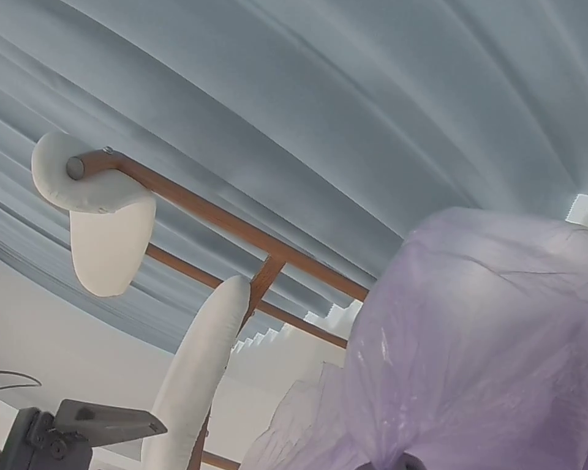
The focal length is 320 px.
Operator: What's the camera's distance to the surface at (350, 261)? Answer in mm. Roughly is fine. Number only.
Robot: 715
Operator: From this vantage point, how far off is the surface at (258, 70)? Answer in mm. Roughly is fine. Number only.
Robot: 488
Operator: Please report the distance between the lens and the surface at (269, 117). Answer in mm. Roughly is fine. Number only.
Robot: 500
Operator: How far would I have to move to get from the surface at (147, 314) to the surface at (269, 117) in a straight line? Answer in mm. Roughly is fine. Number only.
Robot: 1890
Operator: What's the range from the camera to the surface at (132, 344)? Answer in mm. Roughly is fine. Number only.
Robot: 2883
Operator: Estimate the distance between the camera and the surface at (474, 183). Answer in mm. Roughly is fine. Number only.
Robot: 480
Operator: Between the surface at (574, 128) and the surface at (147, 314), what's closest to the camera?
Robot: surface at (574, 128)
